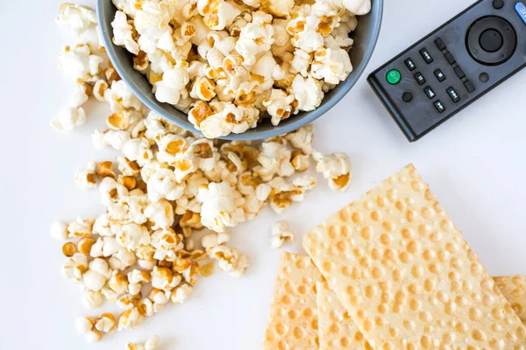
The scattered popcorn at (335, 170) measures 0.7 inches across.
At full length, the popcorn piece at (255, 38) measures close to 1.1 inches.
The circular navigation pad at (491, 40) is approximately 1.1 inches in width.
